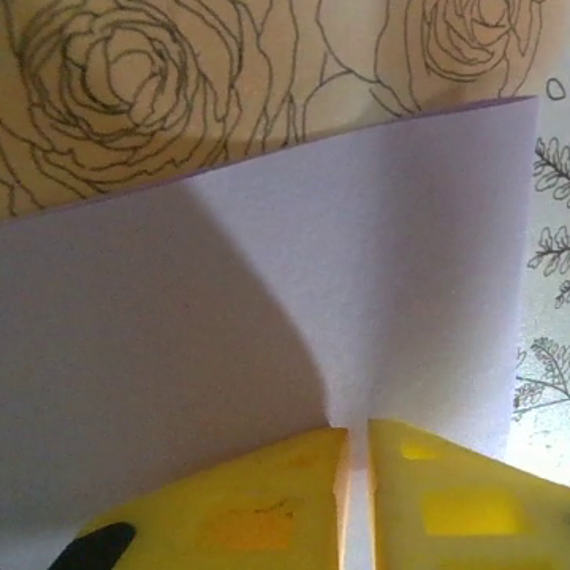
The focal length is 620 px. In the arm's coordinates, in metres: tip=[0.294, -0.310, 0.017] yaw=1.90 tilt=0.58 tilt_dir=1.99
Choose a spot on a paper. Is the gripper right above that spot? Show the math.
Paper: pixel (38, 368)
Going straight down, the gripper lands at: (352, 447)
Error right in the image: about -0.038 m
Error up in the image: about 0.030 m
Image right, in the arm's axes = (cos(yaw), sin(yaw)) = (cos(1.90), sin(1.90)) = (-0.323, 0.946)
Image up, in the arm's axes = (-sin(yaw), cos(yaw)) = (-0.946, -0.323)
Move = error right * image right + error up * image up = -0.038 * (-0.323, 0.946) + 0.030 * (-0.946, -0.323) = (-0.016, -0.046) m
New position = tip + move = (0.294, -0.310) + (-0.016, -0.046) = (0.278, -0.356) m
Length of the move = sqrt((-0.016)^2 + (-0.046)^2) = 0.049 m
Lined up (within 0.02 m)? 0.049 >= 0.02, so no
